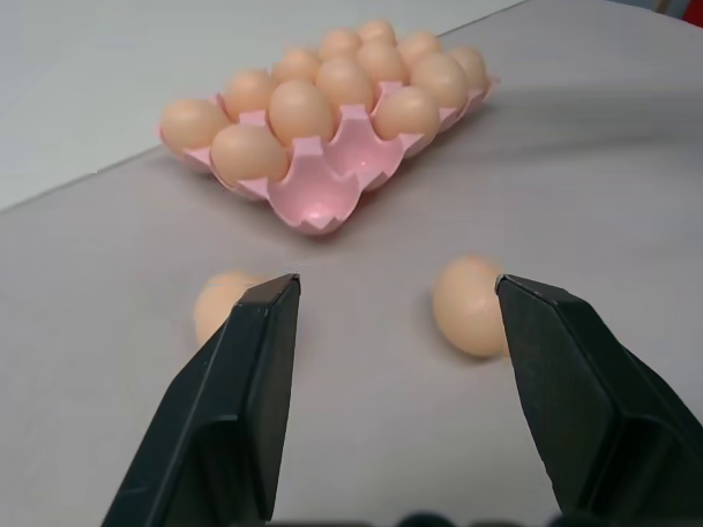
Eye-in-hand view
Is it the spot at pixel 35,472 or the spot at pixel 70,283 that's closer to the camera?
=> the spot at pixel 35,472
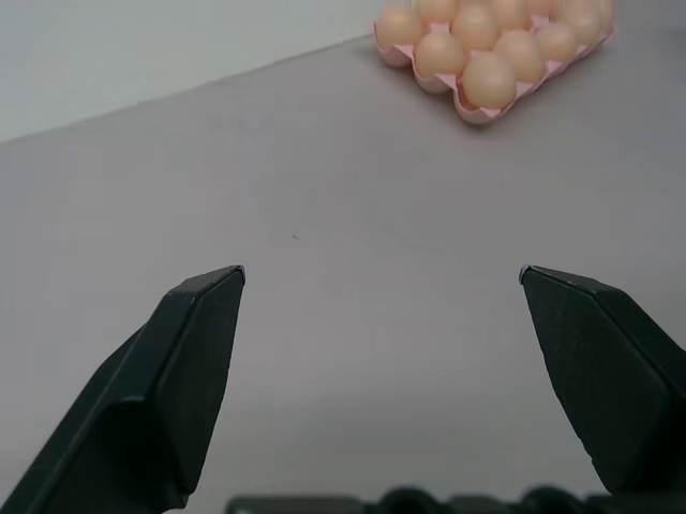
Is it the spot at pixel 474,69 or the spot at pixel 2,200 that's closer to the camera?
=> the spot at pixel 2,200
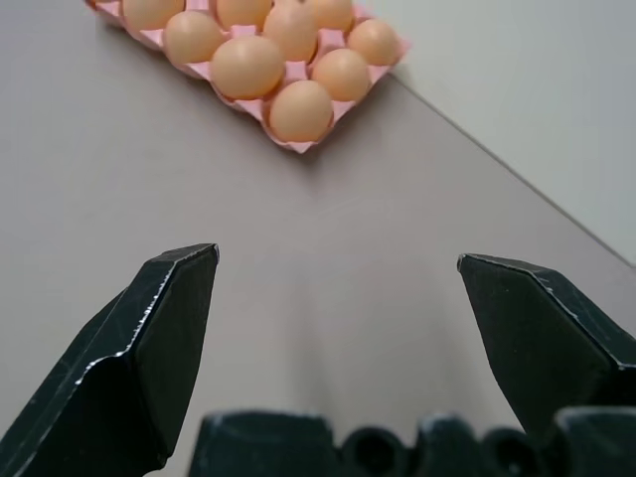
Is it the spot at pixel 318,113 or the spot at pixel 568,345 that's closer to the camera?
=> the spot at pixel 568,345
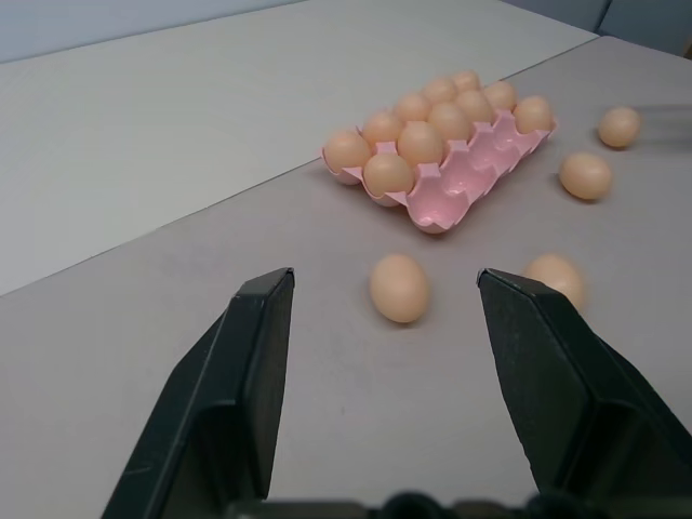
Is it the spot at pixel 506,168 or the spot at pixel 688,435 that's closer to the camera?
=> the spot at pixel 688,435
